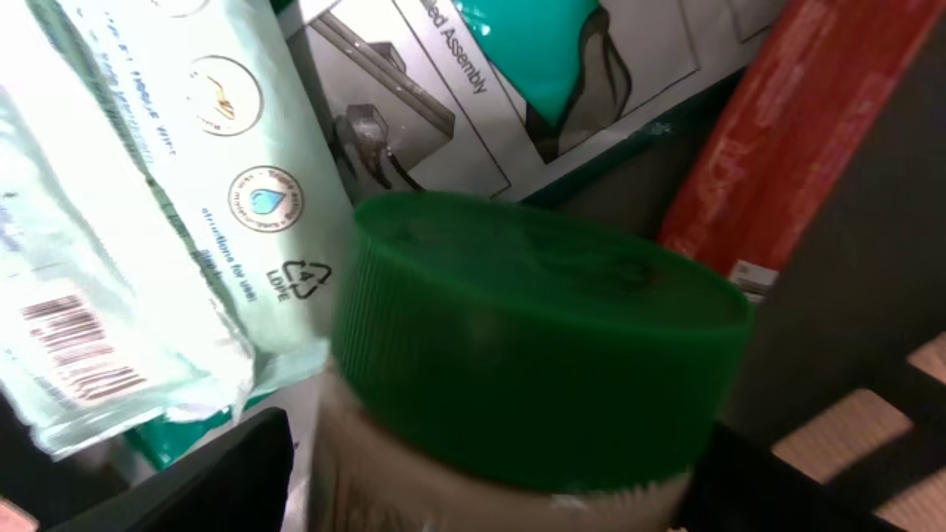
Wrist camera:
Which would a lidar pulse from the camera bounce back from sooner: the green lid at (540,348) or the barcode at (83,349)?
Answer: the green lid
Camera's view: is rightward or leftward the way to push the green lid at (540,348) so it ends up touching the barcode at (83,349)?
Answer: leftward
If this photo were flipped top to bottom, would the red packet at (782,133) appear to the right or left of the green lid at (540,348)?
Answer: right
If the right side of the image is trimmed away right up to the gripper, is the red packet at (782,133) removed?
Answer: yes
